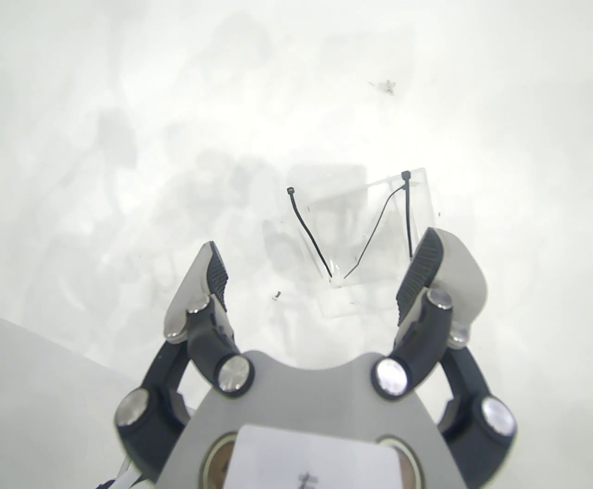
How much distance separates the camera from pixel (423, 116), in inches? Reply in plain English.
It's 6.2 inches away.
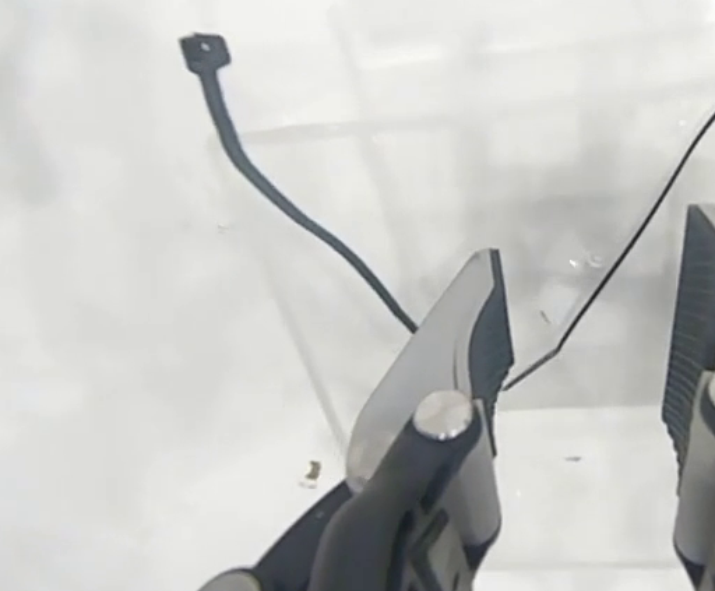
How much distance separates the camera from pixel (703, 287), in inches? Reply in plain English.
It's 3.6 inches away.
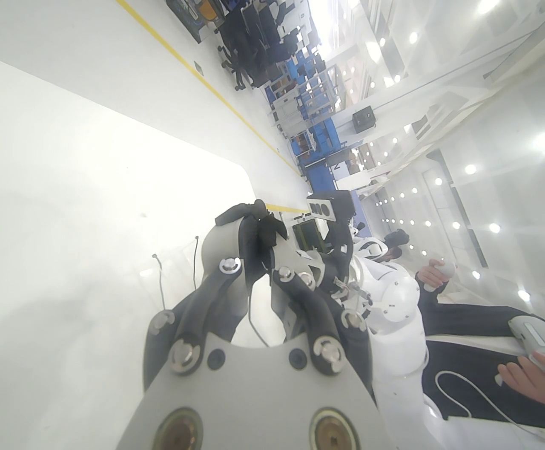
How much distance separates the camera from pixel (233, 295), in inches? Reply in plain English.
It's 3.6 inches away.
